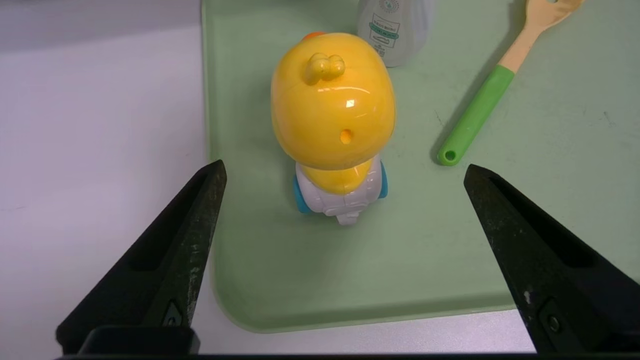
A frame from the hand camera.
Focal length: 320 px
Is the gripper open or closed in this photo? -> It is open
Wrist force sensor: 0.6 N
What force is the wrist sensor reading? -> 0.6 N
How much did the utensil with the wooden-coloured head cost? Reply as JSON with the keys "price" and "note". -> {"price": null, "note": "The photo doesn't show what it cost, so I can't tell."}
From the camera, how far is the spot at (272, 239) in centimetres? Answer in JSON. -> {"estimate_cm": 21.1}
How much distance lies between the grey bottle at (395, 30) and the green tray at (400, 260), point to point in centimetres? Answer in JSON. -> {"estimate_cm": 14.0}
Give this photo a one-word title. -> Tabletop
